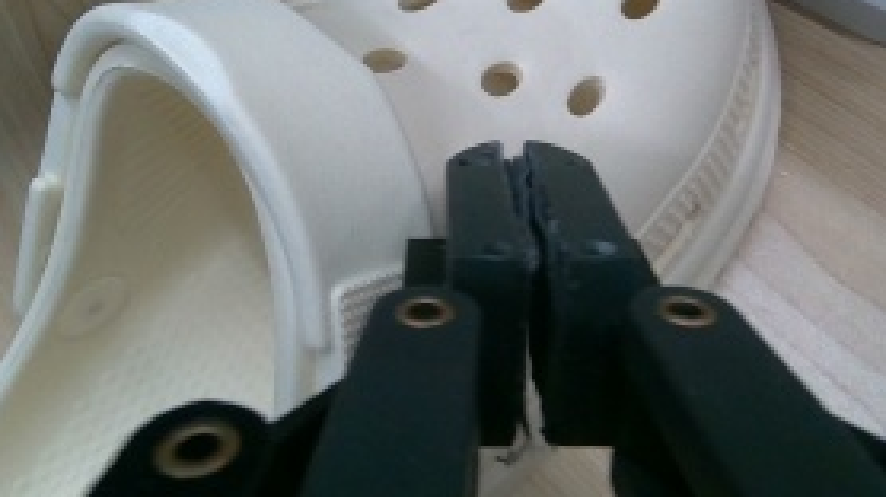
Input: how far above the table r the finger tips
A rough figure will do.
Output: 7 centimetres.
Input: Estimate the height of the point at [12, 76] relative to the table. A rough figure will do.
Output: 0 centimetres.
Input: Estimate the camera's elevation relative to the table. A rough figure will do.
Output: 17 centimetres.
